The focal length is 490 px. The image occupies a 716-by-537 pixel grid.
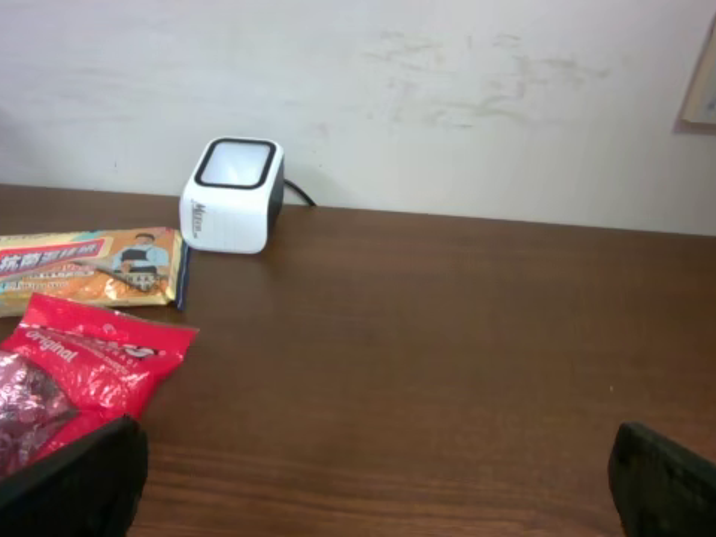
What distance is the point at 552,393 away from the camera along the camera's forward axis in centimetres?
34.8

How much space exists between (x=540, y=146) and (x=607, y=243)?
145mm

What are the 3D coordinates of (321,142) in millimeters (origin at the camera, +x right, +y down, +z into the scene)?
(-45, -158, 607)

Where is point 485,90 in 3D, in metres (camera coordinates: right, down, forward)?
(0.151, -0.210, 0.564)

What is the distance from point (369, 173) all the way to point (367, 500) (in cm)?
43.4

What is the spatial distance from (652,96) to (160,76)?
0.584 m

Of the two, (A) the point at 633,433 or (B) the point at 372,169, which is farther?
(B) the point at 372,169

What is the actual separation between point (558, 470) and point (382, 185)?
1.383 feet

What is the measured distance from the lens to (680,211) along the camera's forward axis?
2.040 feet

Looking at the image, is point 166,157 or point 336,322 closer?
point 336,322

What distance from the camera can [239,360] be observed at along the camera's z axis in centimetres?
36.9

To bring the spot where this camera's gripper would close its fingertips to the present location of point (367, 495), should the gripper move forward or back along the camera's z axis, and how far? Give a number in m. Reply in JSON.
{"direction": "forward", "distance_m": 0.177}

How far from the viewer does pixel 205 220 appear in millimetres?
493

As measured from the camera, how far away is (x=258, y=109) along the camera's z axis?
1.941ft

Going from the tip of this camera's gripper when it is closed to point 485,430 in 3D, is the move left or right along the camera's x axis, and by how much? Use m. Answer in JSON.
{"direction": "right", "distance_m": 0.081}

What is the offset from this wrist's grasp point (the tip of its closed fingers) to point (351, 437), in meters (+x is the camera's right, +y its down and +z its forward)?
(-0.007, 0.073, 0.213)

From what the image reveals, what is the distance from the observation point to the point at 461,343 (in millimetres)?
395

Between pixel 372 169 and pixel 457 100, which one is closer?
pixel 457 100

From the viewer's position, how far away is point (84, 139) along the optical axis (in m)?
0.625

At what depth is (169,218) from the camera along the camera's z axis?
582 mm

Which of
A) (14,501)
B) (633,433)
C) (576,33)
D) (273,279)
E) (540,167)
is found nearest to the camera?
(14,501)

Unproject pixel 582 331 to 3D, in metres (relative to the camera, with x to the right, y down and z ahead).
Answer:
(0.197, 0.056, 0.417)

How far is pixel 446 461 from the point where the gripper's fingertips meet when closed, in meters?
0.222

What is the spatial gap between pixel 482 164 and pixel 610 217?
0.192 meters

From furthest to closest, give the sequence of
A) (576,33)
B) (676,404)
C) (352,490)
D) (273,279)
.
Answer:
(576,33)
(273,279)
(676,404)
(352,490)

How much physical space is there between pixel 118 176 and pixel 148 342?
41.1 cm

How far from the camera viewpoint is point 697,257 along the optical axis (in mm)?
558
